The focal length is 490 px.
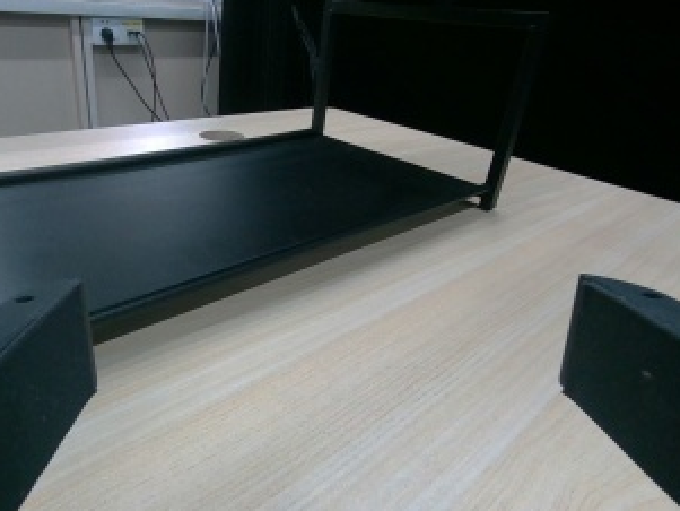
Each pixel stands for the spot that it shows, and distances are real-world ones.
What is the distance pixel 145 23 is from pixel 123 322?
5.731 feet

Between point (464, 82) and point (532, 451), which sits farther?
point (464, 82)

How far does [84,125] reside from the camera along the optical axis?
5.209 ft

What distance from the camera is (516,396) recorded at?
0.20m

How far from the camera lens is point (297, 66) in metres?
1.66

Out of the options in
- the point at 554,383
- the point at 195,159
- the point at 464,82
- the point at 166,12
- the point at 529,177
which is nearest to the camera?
the point at 554,383

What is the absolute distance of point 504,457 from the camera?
6.75 inches

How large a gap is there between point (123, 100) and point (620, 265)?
5.657 ft

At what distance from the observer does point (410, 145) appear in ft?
1.86

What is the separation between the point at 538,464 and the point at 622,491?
0.080 ft

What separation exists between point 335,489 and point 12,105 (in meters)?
1.71

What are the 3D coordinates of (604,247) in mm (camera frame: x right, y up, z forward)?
(182, 5, 361)

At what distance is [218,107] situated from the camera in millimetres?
1740

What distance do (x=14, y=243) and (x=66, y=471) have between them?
0.14 metres

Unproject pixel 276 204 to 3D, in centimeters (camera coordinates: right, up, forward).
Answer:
(-4.3, 3.4, 32.5)

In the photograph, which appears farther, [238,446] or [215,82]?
[215,82]

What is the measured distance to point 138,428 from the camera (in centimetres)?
15.7

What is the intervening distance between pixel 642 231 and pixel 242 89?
4.859ft

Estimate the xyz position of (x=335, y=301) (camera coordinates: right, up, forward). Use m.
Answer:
(-0.003, -0.023, 0.246)

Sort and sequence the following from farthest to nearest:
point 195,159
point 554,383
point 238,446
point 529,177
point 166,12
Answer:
point 166,12
point 529,177
point 195,159
point 554,383
point 238,446

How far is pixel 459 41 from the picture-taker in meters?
1.23

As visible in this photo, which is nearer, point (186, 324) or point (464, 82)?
point (186, 324)

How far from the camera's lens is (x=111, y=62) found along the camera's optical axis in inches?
62.40
